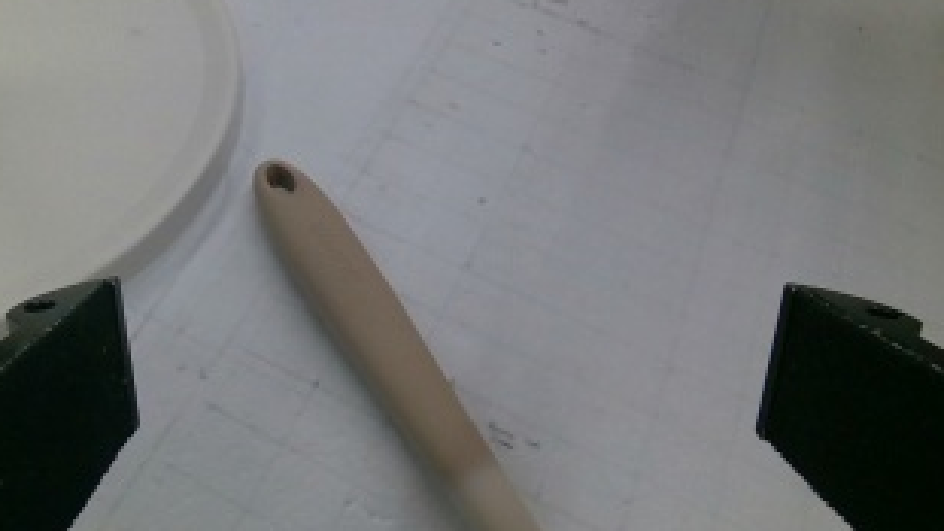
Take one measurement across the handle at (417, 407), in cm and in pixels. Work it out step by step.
True span: about 1.8 cm
Edges: (396, 422), (449, 387)
Span in pixels = sqrt((449 - 396)^2 + (422 - 387)^2) = 64 px
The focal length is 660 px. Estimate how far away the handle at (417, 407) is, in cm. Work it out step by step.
Depth = focal length * true span / span in pixels = 660 * 1.8 / 64 = 18.6 cm
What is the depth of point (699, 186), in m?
0.25
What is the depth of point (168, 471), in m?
0.18
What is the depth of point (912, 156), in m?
0.26
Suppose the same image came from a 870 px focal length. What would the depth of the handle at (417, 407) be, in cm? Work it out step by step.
Depth = focal length * true span / span in pixels = 870 * 1.8 / 64 = 24.5 cm
